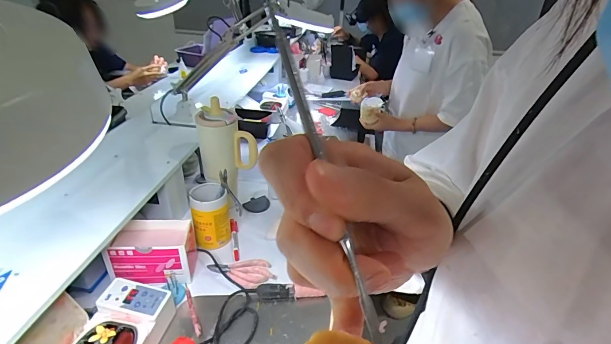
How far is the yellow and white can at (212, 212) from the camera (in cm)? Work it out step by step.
Edges: (206, 182), (215, 249)
Physical span parallel to the image plane ≈ 15.4 cm
Span in pixels = sqrt((215 - 206)^2 + (249 - 182)^2) = 68 px
Focal length ≈ 340 px
Distance from the camera = focal length * physical span / span in pixels = 340 * 15.4 / 68 = 77.0 cm
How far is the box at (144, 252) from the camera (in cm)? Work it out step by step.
Edges: (102, 252), (197, 252)
Physical span parallel to the image plane ≈ 19.3 cm
Span in pixels = 197 - 102 = 95 px
Distance from the camera = focal length * physical span / span in pixels = 340 * 19.3 / 95 = 69.1 cm
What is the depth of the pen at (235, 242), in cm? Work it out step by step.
Edges: (233, 218), (237, 261)
Physical span parallel to the image plane ≈ 10.0 cm
Span in pixels = sqrt((237 - 233)^2 + (261 - 218)^2) = 43 px
Distance from the camera = focal length * physical span / span in pixels = 340 * 10.0 / 43 = 79.1 cm
